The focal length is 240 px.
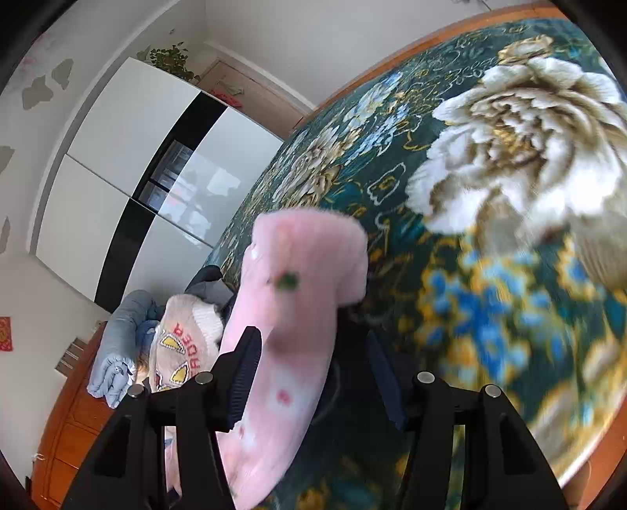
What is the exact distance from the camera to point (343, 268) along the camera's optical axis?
0.492 feet

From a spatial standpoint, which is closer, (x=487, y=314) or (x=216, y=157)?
(x=487, y=314)

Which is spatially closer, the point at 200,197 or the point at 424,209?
the point at 424,209

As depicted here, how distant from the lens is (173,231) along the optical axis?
170.2 centimetres

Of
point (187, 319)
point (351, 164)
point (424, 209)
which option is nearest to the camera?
point (424, 209)

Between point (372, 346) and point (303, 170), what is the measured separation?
21.08 inches

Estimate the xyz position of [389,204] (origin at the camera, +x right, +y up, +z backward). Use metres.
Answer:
(0.070, 0.058, -0.203)

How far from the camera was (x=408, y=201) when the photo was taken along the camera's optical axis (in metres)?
0.182

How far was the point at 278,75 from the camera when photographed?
8.147 ft

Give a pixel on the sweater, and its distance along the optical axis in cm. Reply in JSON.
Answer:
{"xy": [184, 333], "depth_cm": 45.0}

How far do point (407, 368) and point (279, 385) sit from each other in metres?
0.075

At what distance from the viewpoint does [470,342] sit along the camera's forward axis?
0.096 m

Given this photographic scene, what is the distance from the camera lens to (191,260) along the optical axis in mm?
1824

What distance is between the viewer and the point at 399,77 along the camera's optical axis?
1.137ft

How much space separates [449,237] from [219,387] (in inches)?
5.85

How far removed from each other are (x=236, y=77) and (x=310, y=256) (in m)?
3.858

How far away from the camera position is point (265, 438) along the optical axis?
0.367ft

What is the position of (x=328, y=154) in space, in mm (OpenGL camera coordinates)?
(35, 234, -453)
